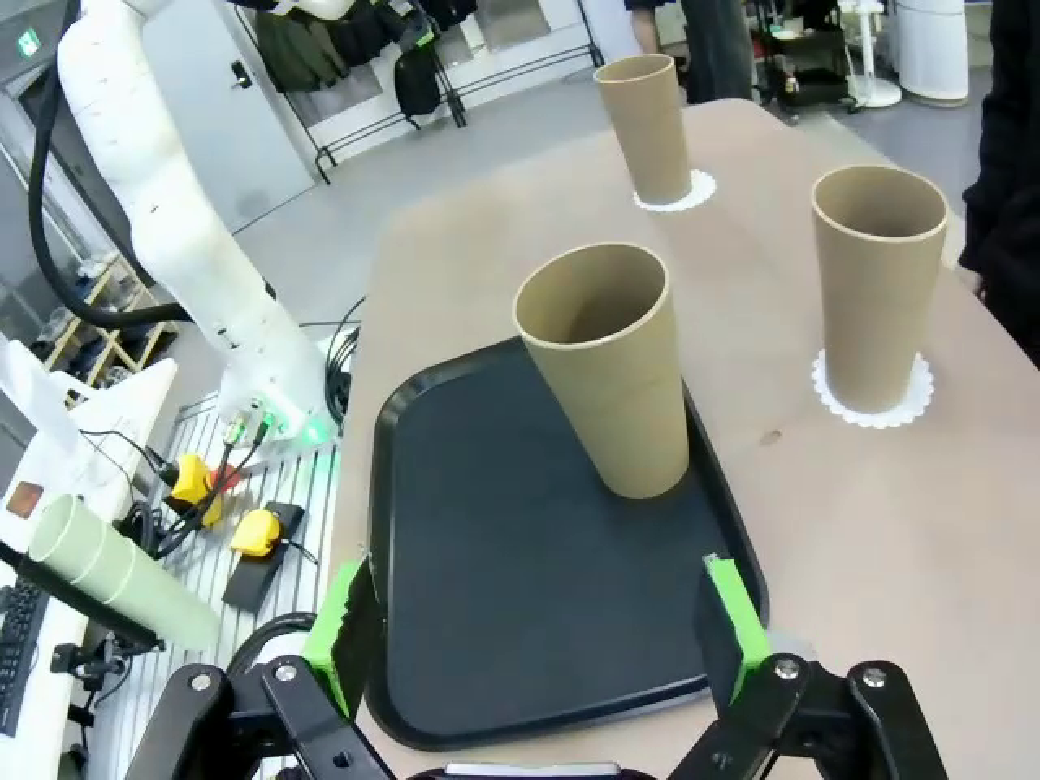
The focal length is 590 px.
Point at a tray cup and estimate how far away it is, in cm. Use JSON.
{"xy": [610, 366], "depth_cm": 28.6}
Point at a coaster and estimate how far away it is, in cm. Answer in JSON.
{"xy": [917, 389], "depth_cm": 36.8}
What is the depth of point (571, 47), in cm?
343.6
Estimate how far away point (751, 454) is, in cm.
39.0
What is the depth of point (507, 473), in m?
0.449
